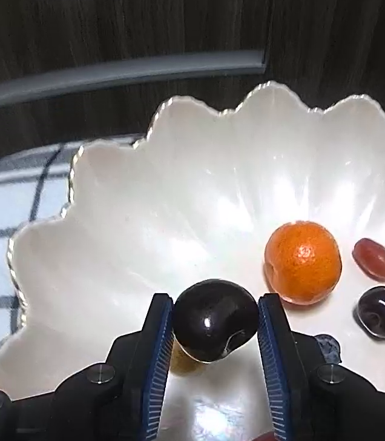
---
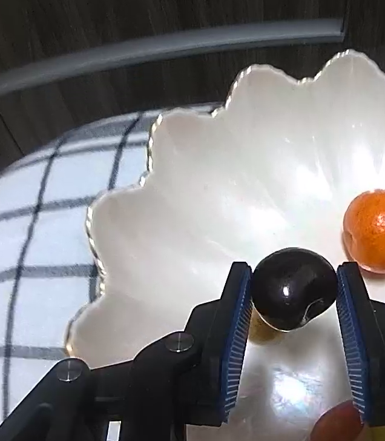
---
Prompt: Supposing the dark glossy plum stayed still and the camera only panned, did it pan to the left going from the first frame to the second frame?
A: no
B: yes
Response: B

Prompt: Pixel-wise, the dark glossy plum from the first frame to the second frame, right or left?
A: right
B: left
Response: A

